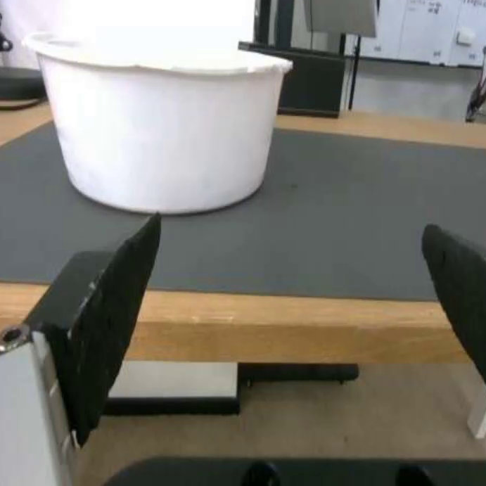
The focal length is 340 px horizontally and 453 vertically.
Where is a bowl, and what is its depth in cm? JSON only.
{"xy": [162, 132], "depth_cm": 25.4}
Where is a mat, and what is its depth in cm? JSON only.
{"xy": [363, 213], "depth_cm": 33.6}
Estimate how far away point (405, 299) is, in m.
0.236
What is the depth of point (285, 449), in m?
1.026
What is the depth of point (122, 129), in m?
0.251
